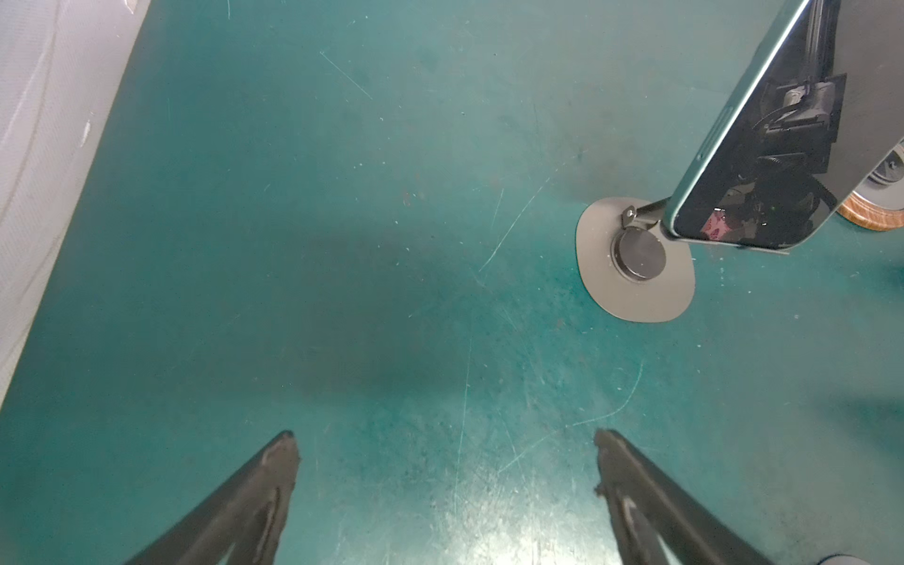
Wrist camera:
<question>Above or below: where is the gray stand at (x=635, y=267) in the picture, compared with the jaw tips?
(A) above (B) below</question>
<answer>(A) above</answer>
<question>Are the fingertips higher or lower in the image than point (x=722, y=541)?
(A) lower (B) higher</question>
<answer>(B) higher</answer>
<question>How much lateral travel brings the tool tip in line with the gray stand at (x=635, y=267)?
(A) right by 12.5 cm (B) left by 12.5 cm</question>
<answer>(A) right by 12.5 cm</answer>
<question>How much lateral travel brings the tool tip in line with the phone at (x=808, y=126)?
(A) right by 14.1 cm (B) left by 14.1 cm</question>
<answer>(A) right by 14.1 cm</answer>
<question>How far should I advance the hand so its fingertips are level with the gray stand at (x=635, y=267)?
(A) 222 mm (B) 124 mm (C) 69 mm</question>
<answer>(B) 124 mm</answer>
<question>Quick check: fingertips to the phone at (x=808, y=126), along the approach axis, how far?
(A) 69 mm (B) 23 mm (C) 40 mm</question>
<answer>(A) 69 mm</answer>
